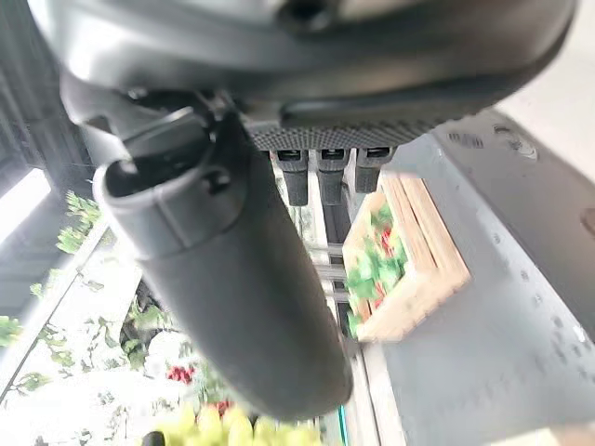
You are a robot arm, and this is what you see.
depth from camera for pixel <272, 154>
(Unit: cm) Leave out the unit.
Answer:
12.9
need distance pixel <495, 108> to pixel <272, 154>
(Unit: cm) Leave out the unit.
Answer:
115.7
What's the camera's distance to pixel <495, 108>? (Unit: cm) Leave out the unit.
Answer:
97.6
Tell me the distance from the viewpoint to pixel <523, 374>. (Unit: cm) Leave out the unit.
Answer:
48.5
Distance of pixel <445, 100> from camera < 3.8 cm?
Answer:
No
